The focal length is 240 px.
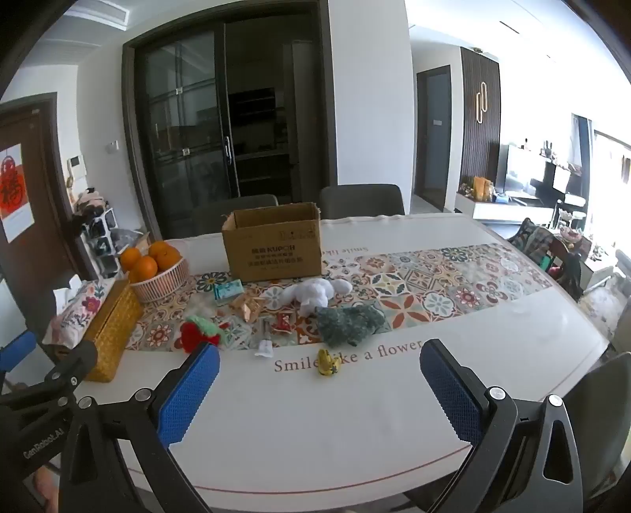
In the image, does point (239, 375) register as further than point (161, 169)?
No

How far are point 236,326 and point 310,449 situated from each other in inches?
11.84

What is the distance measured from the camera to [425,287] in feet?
1.852

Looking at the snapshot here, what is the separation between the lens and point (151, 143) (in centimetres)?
136.7

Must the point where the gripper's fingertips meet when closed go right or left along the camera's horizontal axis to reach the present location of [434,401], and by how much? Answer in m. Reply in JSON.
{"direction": "right", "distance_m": 0.185}

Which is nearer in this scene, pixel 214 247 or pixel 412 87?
pixel 214 247

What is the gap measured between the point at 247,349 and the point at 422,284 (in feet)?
1.428

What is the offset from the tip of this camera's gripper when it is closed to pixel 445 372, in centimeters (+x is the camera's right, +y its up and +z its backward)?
(4.9, -0.4, 4.7)

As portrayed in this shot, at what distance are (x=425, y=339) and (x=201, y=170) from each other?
1.827 metres

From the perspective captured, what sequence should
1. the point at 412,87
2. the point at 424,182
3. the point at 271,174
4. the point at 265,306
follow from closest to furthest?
1. the point at 265,306
2. the point at 412,87
3. the point at 271,174
4. the point at 424,182

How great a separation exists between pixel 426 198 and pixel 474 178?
1.213 metres

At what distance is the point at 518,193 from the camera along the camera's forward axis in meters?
2.550

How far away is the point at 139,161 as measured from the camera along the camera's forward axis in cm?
136.2

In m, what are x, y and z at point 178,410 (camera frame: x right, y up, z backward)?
(-0.052, -0.051, -0.068)

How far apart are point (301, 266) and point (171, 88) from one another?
1794 millimetres

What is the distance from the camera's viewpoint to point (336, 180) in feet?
5.445

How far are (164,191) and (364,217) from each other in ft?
5.359

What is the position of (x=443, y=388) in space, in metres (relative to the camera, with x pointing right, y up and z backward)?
(0.051, -0.048, -0.082)

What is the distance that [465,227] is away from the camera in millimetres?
863

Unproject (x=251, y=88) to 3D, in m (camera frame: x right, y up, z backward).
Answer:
(-0.945, 2.562, -2.596)

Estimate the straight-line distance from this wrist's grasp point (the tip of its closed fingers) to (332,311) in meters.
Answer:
0.340

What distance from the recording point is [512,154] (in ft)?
7.273

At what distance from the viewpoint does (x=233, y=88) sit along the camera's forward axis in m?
2.543

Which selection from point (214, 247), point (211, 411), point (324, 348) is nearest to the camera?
point (211, 411)

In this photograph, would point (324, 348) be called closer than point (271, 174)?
Yes

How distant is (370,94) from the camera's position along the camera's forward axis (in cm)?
133.1

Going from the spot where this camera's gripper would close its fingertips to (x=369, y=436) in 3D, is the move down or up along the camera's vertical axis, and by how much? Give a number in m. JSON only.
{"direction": "down", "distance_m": 0.201}
